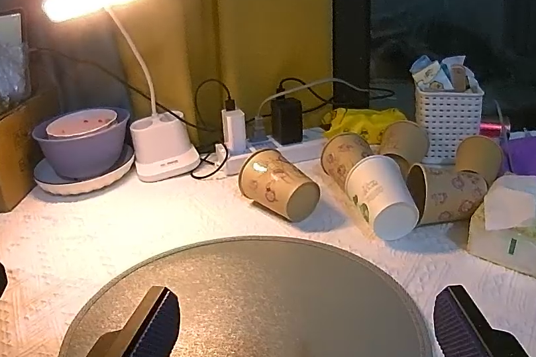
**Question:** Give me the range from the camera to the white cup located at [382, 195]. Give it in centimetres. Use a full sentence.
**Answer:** The white cup located at [382, 195] is at a depth of 42.6 centimetres.

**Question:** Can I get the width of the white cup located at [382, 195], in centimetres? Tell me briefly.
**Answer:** The white cup located at [382, 195] measures 6.1 centimetres across.

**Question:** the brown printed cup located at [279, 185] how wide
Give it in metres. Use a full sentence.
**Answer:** Edge to edge, the brown printed cup located at [279, 185] spans 0.062 metres.

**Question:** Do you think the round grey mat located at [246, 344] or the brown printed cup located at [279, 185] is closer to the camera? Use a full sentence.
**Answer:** Between the round grey mat located at [246, 344] and the brown printed cup located at [279, 185], the lens is nearest to the round grey mat.

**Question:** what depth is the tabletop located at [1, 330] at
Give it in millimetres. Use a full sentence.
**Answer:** The tabletop located at [1, 330] is at a depth of 295 millimetres.

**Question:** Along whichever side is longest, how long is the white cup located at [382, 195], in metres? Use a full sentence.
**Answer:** From one end to the other, the white cup located at [382, 195] is roughly 0.100 metres.

